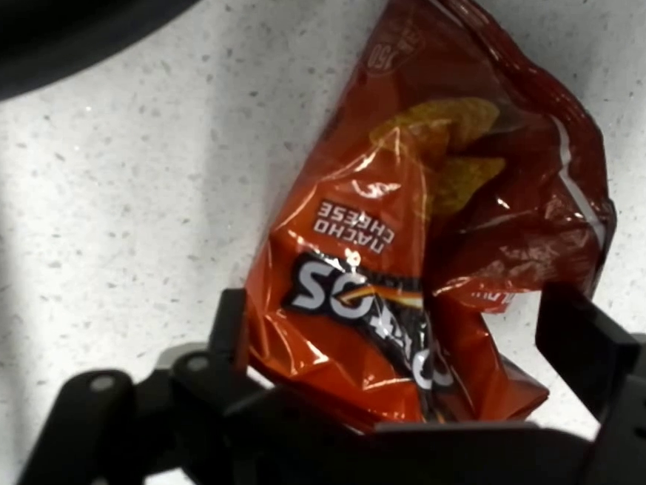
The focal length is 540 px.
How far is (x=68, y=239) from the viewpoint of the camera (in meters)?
0.178

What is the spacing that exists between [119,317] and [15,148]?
0.068 m

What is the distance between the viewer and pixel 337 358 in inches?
6.77

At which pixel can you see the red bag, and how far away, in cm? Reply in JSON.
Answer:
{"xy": [397, 244], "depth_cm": 16.0}

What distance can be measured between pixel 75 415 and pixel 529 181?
0.436ft

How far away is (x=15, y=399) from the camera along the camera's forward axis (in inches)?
7.60

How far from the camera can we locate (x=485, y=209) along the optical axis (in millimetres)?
165

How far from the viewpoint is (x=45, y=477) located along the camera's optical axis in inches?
3.09

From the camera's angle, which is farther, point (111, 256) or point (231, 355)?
point (111, 256)

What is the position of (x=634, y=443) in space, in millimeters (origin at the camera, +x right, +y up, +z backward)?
(46, -30, -83)

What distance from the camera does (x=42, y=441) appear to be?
0.087m

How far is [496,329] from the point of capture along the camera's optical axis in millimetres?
252

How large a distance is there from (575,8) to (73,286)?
0.205 m

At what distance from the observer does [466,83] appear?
16.1cm

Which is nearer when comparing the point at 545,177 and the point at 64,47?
the point at 64,47

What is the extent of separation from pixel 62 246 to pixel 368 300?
104 millimetres

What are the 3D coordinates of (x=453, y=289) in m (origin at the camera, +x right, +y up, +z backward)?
(0.040, -0.014, -0.168)
